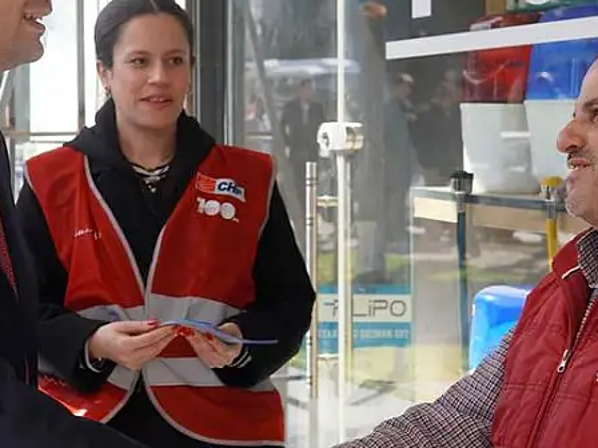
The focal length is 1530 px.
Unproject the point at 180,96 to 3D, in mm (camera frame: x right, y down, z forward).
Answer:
(-235, -253, 3034)

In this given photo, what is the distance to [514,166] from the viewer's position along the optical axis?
3.47m

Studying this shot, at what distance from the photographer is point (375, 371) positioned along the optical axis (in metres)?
4.29

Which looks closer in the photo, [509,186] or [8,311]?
[8,311]

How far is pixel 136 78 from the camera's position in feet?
9.78

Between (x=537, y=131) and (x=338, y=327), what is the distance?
1272mm

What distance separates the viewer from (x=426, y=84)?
3.87 metres

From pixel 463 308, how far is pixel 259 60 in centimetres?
155

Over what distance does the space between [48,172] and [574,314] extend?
128 cm

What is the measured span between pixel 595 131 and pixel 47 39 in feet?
16.5

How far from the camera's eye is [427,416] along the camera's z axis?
88.7 inches

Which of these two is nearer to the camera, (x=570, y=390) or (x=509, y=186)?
(x=570, y=390)

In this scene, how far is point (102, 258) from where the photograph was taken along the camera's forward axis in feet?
9.59

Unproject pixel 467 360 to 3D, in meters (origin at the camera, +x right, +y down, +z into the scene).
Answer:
(0.41, 0.33, 3.76)

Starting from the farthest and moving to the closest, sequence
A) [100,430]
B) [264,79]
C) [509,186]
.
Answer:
[264,79], [509,186], [100,430]

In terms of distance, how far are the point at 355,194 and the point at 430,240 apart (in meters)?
0.50

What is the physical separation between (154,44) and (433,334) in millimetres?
1320

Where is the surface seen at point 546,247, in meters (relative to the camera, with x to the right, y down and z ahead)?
(0.54, 0.05, 3.34)

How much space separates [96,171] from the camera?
2964 mm

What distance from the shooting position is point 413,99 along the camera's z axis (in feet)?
12.9

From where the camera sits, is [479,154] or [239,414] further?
[479,154]

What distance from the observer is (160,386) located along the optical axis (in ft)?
9.53

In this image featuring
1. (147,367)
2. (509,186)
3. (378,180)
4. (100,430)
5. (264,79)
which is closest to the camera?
(100,430)
